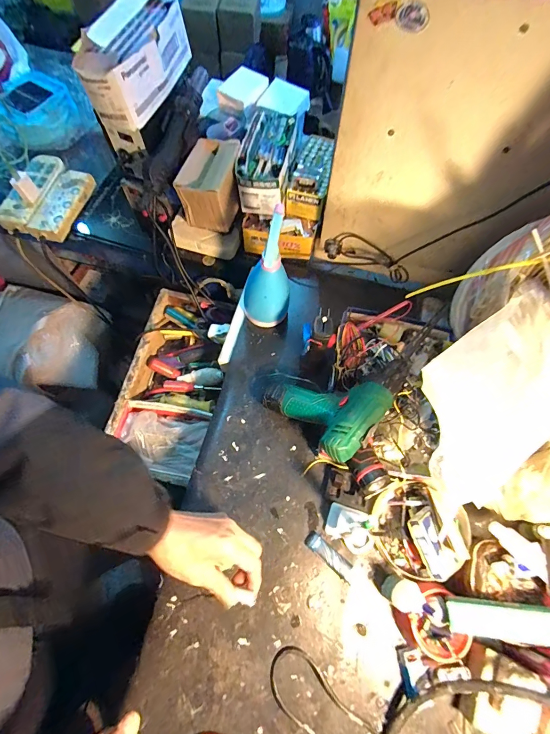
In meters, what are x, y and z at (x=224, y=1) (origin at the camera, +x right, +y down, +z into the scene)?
(-0.244, -1.775, 1.709)

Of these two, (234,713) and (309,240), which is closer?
(234,713)

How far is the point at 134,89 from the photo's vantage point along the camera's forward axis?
1.785ft

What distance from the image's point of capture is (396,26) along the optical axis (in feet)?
1.244

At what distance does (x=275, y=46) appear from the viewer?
2064 millimetres

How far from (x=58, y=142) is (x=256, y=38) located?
1507mm

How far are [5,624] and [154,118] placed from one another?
0.730 meters

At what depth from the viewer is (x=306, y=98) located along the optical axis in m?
0.729

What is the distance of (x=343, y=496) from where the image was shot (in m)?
0.545

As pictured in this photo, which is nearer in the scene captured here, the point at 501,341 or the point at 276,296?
the point at 501,341

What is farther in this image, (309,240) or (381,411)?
(309,240)

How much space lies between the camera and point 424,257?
67.7cm

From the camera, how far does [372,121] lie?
18.47 inches

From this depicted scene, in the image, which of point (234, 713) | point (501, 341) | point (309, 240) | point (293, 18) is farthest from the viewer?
point (293, 18)

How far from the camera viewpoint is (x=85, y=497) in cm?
35.4

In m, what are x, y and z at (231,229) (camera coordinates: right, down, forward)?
(-0.085, -0.272, 0.697)

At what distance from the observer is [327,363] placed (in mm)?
600

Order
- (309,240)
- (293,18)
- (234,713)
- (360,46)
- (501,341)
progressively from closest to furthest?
(501,341)
(360,46)
(234,713)
(309,240)
(293,18)

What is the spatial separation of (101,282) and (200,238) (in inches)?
24.51

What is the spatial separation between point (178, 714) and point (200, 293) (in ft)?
2.225

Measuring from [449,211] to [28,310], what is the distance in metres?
1.092

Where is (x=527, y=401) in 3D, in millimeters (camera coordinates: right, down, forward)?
(267, 37, 371)

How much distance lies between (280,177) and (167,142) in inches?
7.94
